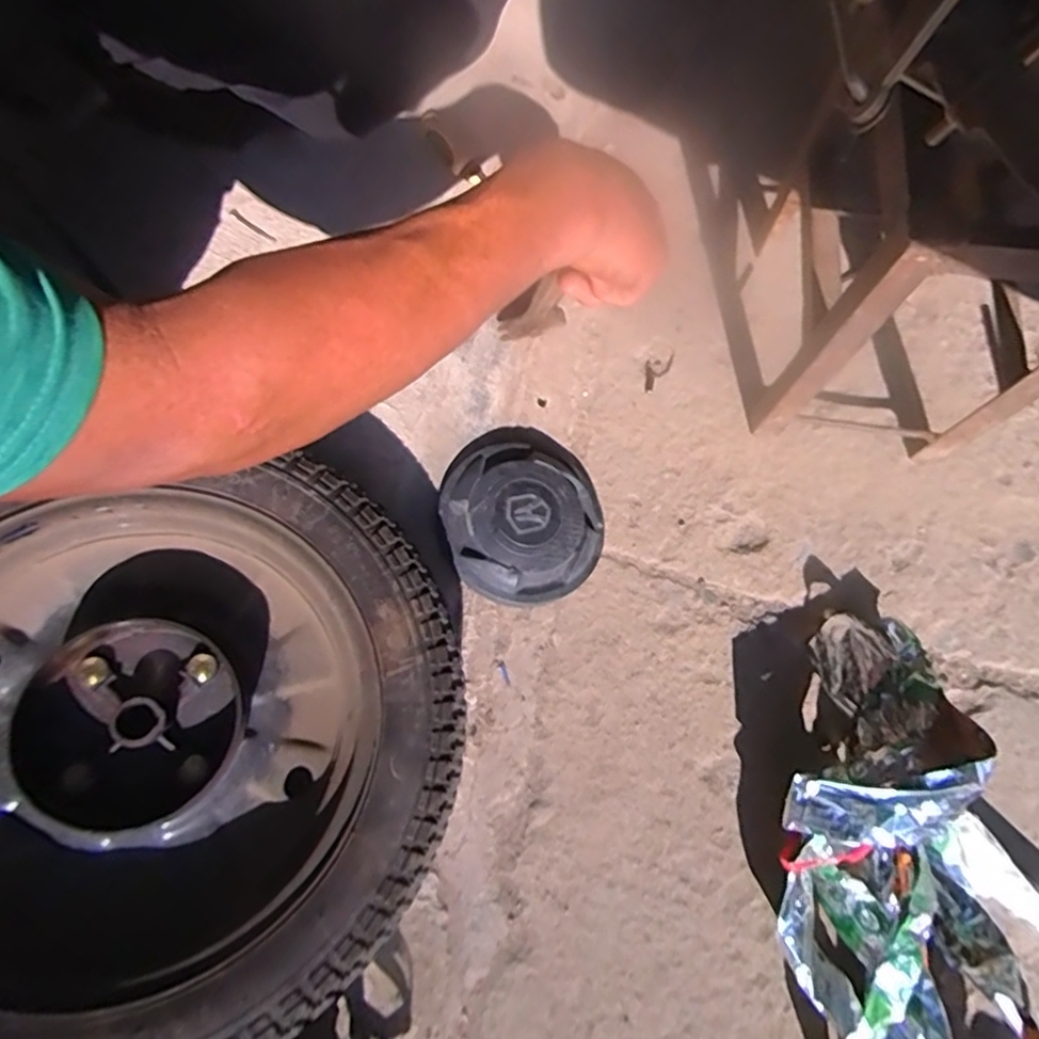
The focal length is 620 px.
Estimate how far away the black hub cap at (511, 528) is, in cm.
61.1
